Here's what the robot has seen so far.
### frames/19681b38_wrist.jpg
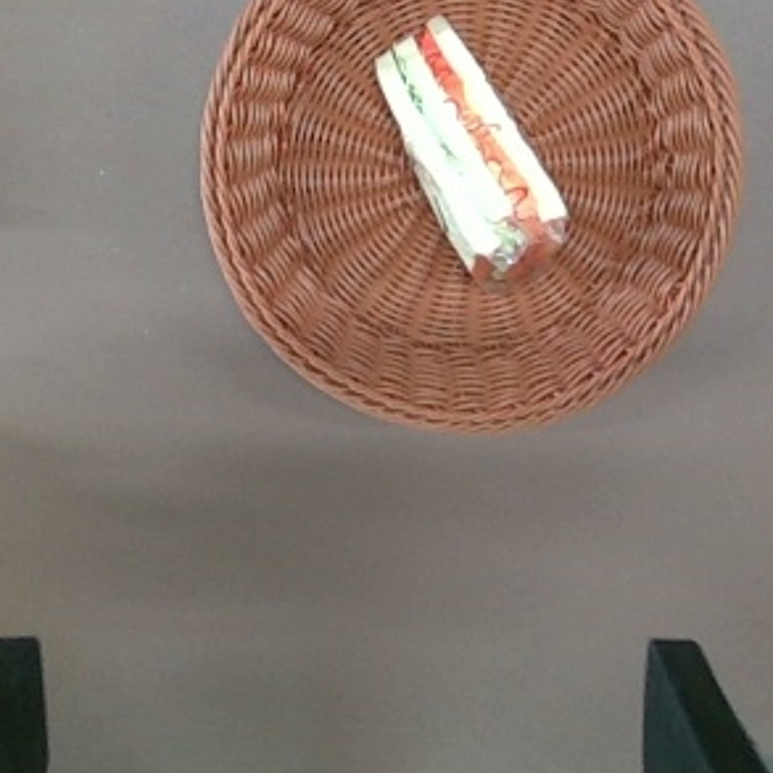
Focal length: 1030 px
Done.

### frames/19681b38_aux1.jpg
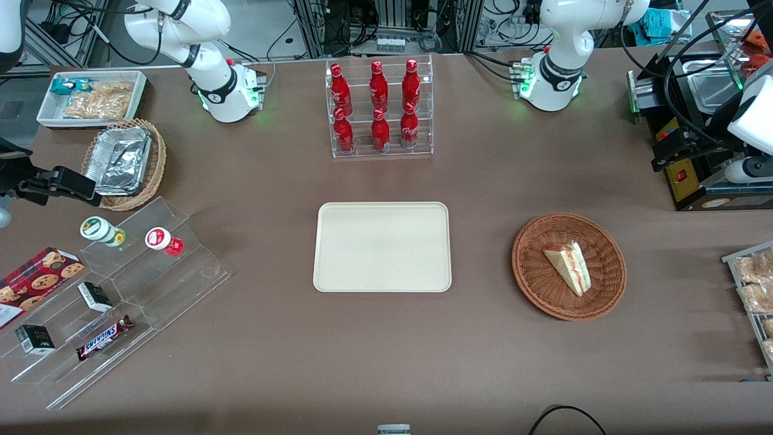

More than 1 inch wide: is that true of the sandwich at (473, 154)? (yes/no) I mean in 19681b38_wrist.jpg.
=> yes
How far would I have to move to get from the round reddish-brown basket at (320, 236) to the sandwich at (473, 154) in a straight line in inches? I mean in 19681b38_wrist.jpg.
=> 5.3
